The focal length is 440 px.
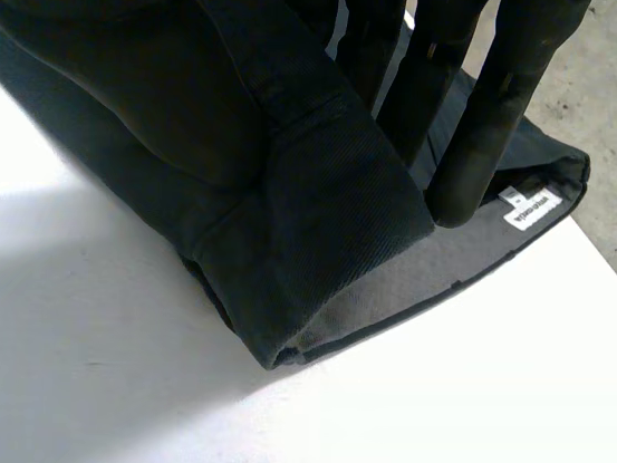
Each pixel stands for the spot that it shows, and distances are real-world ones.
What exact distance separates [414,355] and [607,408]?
7.58 inches

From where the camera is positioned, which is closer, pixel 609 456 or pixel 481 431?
pixel 481 431

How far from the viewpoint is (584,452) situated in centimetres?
24.1

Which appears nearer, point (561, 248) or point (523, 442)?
point (523, 442)

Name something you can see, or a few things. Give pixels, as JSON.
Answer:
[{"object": "white label", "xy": [527, 210]}, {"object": "shorts", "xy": [320, 230]}]

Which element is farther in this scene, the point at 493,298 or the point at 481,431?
the point at 493,298

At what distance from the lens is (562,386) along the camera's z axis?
0.268 meters

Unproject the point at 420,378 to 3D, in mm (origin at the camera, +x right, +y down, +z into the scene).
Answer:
(48, 63, 190)

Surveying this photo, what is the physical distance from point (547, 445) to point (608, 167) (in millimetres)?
452

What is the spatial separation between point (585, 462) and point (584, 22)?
520mm

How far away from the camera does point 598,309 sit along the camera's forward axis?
0.404 m

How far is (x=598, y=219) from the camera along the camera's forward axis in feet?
1.831

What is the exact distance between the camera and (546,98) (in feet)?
1.866

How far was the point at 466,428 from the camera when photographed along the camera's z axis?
19.1cm

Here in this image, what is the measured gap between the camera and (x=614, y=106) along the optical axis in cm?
52.5

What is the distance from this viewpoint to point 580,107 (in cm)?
54.6

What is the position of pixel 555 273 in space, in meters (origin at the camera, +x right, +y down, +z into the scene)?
(0.214, 0.037, 0.377)

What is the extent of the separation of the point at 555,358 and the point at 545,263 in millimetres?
116
